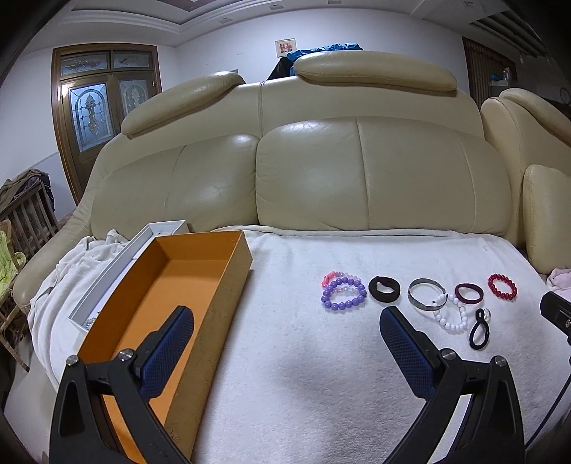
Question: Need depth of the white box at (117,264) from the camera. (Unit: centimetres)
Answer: The distance from the camera to the white box at (117,264) is 39.9 cm.

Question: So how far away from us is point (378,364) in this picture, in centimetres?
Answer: Along the camera's viewing axis, point (378,364) is 19.8 cm out.

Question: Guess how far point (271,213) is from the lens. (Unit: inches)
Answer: Point (271,213) appears at a camera distance of 19.0 in.

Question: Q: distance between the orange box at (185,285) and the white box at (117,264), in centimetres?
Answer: Measured point to point, the orange box at (185,285) and the white box at (117,264) are 22.7 cm apart.

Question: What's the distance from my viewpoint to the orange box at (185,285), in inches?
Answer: From where the picture was taken, the orange box at (185,285) is about 13.5 in away.

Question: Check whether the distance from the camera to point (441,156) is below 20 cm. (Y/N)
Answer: N

